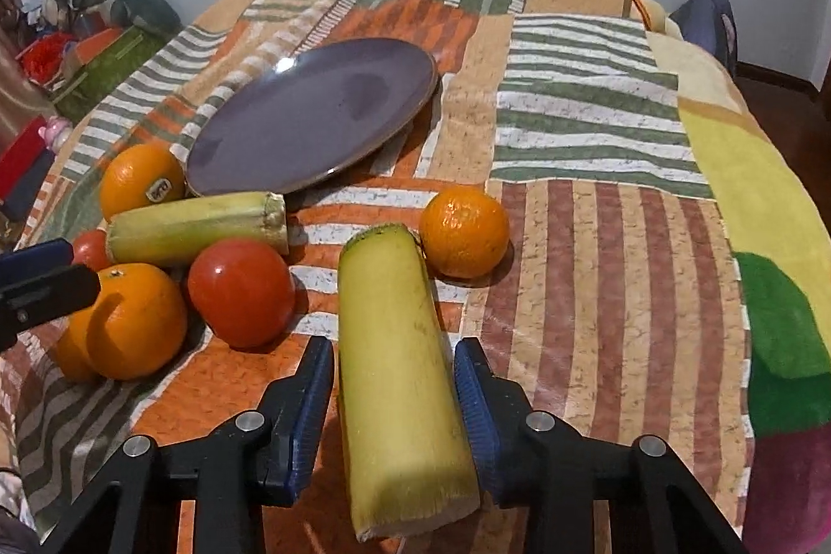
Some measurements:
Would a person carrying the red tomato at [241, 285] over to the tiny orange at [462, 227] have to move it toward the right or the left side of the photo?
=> right
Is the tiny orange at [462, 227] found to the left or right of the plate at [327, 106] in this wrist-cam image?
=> right
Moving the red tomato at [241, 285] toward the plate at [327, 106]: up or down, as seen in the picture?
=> up
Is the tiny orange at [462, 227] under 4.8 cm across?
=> yes
